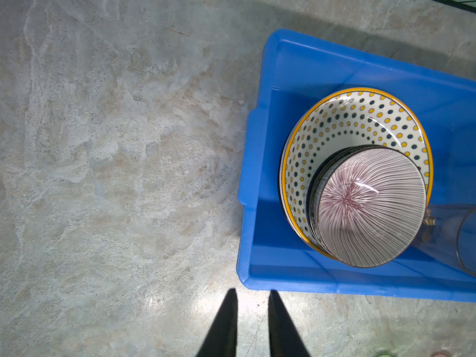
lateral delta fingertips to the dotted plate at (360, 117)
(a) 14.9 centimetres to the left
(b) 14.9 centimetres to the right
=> b
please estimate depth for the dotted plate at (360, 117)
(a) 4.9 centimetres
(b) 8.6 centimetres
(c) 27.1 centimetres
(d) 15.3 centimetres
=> c
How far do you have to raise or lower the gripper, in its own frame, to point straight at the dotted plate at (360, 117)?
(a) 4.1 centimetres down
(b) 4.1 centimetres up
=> b
